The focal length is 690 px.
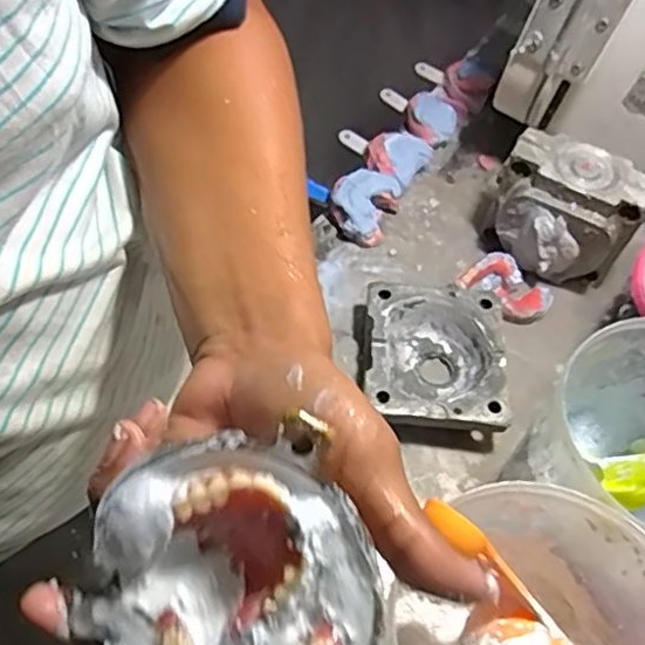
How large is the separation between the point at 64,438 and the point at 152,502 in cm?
16.1

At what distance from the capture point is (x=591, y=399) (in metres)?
0.536

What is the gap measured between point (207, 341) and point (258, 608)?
120mm

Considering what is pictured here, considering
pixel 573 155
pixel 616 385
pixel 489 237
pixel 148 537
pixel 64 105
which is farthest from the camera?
pixel 489 237

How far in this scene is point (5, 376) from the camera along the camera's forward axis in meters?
0.318

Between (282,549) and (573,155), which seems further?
(573,155)

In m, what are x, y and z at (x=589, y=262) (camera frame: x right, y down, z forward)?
(0.245, -0.055, 0.640)

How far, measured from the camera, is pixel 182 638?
0.220 meters

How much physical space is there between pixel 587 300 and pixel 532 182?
13.8 centimetres

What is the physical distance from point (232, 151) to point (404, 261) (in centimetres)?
34.2

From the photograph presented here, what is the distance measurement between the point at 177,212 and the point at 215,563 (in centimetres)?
18.3

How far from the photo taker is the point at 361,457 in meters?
0.241

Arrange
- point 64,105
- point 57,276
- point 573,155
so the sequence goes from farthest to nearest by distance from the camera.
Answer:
1. point 573,155
2. point 57,276
3. point 64,105

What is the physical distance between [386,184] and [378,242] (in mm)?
64

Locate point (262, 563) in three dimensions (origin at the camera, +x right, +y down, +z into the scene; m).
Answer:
(-0.020, 0.079, 0.227)

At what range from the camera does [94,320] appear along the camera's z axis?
35.6 centimetres

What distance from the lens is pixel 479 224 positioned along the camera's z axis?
705mm

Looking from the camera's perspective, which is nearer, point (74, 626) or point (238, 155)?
point (74, 626)

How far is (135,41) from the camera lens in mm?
342

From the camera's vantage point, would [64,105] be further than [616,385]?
No

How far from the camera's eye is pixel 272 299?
0.991ft

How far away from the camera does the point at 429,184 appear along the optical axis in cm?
72.8

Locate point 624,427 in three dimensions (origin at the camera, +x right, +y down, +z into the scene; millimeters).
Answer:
(238, 83, 550)
